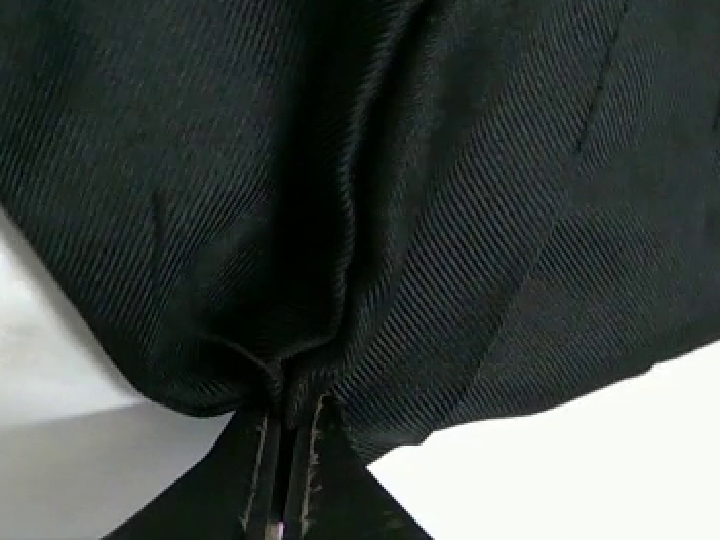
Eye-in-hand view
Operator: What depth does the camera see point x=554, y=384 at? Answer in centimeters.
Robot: 20.1
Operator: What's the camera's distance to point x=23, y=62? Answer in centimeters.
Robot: 10.2
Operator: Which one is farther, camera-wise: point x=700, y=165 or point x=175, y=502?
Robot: point x=700, y=165
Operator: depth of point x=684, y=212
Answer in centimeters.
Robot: 21.1
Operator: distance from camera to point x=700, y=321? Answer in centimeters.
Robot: 23.9
